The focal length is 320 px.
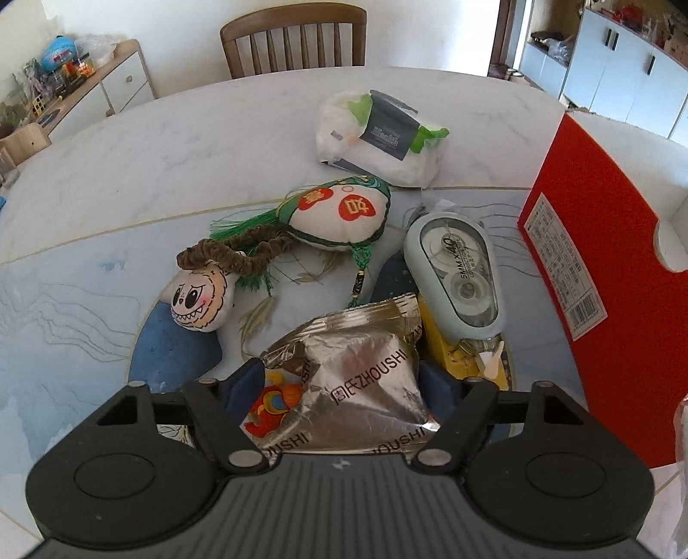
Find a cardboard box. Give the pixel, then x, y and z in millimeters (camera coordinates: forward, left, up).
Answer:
(602, 274), at (141, -152, 6)

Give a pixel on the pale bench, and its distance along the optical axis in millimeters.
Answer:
(171, 141), 322 millimeters

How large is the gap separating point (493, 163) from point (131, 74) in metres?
1.092

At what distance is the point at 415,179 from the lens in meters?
0.241

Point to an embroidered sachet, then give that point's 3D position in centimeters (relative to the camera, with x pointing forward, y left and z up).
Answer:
[340,213], at (18.7, 0.0, 4.3)

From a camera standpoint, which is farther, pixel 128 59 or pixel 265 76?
pixel 128 59

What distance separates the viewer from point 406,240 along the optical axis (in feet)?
0.559

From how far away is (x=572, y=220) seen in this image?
0.530ft

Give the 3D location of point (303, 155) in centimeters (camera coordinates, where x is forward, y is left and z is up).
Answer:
(28.5, 3.4, 12.3)

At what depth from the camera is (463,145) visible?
29.1cm

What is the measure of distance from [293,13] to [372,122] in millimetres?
857

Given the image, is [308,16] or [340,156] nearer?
[340,156]

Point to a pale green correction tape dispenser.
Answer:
(456, 266)

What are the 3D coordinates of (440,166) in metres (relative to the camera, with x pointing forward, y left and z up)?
(0.272, -0.093, 0.110)

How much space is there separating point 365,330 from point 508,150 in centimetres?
27.8

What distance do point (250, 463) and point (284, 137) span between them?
1.024 feet

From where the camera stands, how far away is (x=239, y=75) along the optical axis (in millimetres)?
835

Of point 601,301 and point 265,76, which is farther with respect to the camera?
point 265,76

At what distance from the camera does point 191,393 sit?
0.091 meters

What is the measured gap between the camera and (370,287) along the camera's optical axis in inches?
8.16

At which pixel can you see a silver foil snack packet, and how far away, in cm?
[357, 379], 12.3 cm

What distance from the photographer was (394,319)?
157mm
